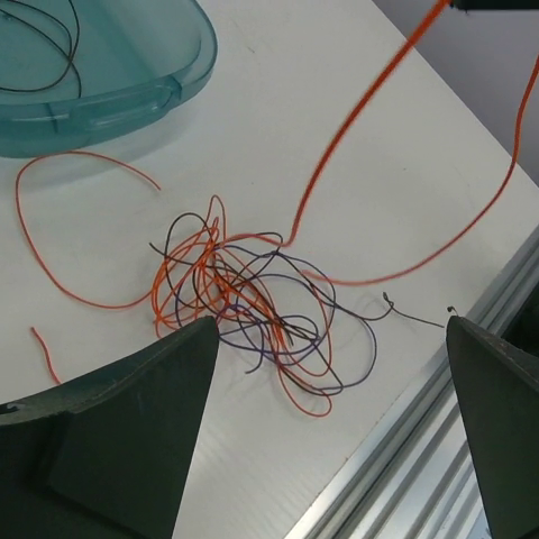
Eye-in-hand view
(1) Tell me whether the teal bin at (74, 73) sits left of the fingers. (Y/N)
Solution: Y
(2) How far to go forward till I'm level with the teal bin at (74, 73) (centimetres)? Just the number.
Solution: 33.3
